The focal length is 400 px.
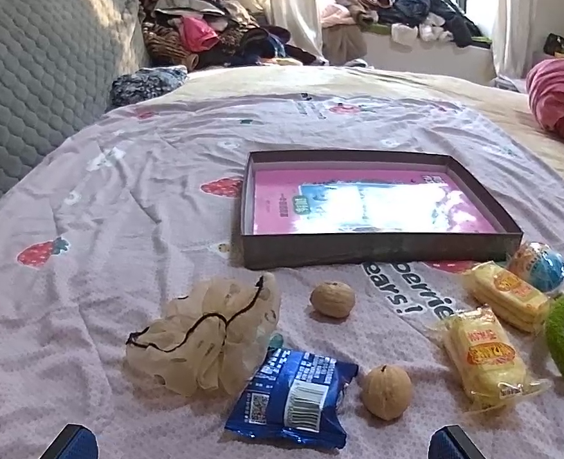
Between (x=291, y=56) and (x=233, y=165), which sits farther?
(x=291, y=56)

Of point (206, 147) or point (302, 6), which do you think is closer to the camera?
point (206, 147)

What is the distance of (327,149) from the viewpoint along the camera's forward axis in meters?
0.565

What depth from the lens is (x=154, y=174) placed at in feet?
1.891

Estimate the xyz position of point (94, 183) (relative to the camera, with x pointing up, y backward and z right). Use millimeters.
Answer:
(79, -554, -279)

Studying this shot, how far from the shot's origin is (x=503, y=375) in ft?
0.675

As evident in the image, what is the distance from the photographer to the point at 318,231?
0.426 meters

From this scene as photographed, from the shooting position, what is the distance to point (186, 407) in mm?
225

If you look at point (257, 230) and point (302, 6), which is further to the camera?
point (302, 6)

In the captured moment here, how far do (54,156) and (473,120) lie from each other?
92.2 cm

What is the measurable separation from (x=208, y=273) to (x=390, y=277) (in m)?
0.169

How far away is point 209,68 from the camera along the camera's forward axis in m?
1.789

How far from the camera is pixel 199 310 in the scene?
10.00 inches

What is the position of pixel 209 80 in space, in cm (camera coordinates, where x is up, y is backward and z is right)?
(58.1, -143.6, -26.7)

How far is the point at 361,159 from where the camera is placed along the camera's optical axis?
56.9 cm

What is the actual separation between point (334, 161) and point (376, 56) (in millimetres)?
2525

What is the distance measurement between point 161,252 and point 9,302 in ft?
0.536
